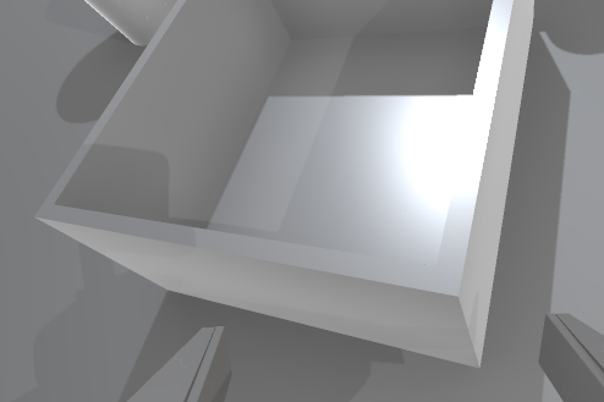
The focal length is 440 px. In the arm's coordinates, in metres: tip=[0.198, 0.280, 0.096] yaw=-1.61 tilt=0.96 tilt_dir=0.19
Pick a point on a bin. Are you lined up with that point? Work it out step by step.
Bin: at (316, 155)
Spot straight below the gripper: (428, 389)
Error right in the image ≈ -0.041 m
Error up in the image ≈ 0.114 m
Image right, in the arm's axes = (cos(yaw), sin(yaw)) = (cos(-1.61), sin(-1.61)) = (-0.039, -0.999)
Image up, in the arm's axes = (-sin(yaw), cos(yaw)) = (0.999, -0.039)
Move = error right × image right + error up × image up = -0.041 × (-0.039, -0.999) + 0.114 × (0.999, -0.039) = (0.115, 0.037) m
Goal = tip + move = (0.198, 0.280) + (0.115, 0.037) = (0.313, 0.317) m
Length of the move = √(0.115² + 0.037²) = 0.121 m
Lined up (within 0.02 m)? 0.121 ≥ 0.02, so no
